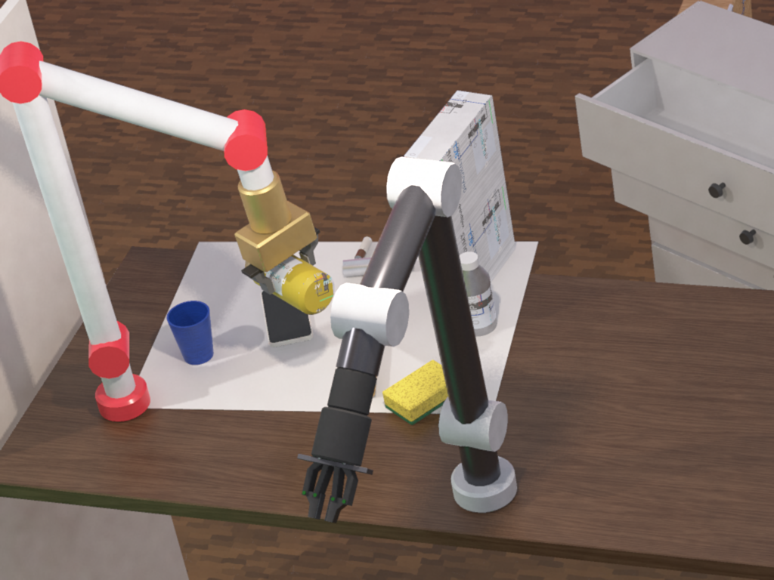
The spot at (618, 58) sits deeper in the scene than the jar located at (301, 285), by 8.1 feet.
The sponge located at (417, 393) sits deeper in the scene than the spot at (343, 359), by 2.1 feet.
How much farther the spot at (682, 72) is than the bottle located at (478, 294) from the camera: 3.1 feet.
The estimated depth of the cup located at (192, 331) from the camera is 11.9 feet.
